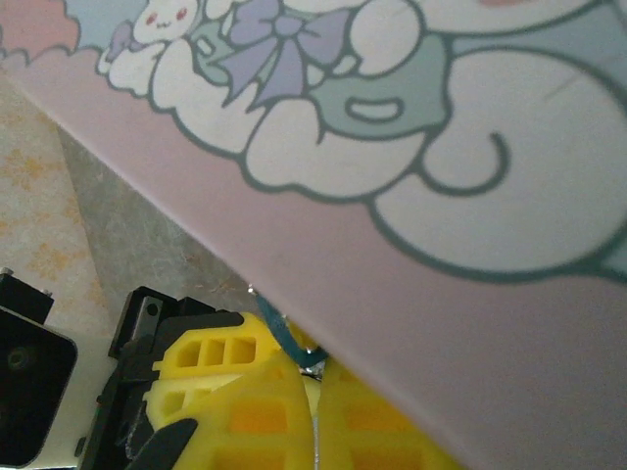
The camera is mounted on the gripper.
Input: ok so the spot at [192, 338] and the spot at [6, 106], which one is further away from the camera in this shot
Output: the spot at [6, 106]
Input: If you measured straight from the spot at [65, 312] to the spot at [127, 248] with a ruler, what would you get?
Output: 11.0 inches
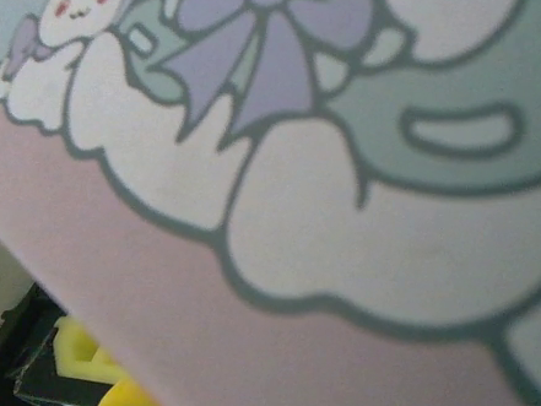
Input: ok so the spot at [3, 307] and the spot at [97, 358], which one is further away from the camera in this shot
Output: the spot at [3, 307]
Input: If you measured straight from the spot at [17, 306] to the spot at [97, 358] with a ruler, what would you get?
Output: 1.7 inches
